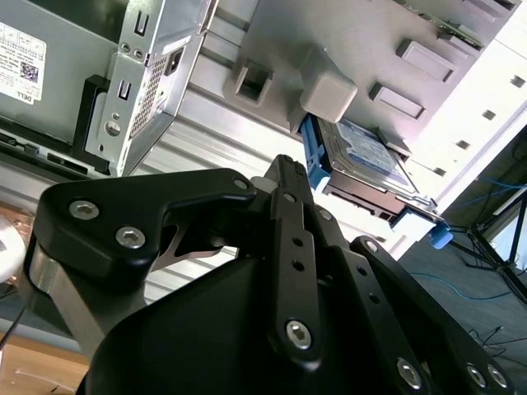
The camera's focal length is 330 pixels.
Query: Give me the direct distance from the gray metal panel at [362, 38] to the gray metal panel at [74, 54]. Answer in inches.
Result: 9.9 inches.
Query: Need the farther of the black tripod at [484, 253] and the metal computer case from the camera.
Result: The black tripod.
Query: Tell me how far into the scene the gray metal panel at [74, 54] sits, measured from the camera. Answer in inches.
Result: 7.4 inches.
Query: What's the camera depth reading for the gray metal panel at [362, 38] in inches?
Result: 12.4 inches.
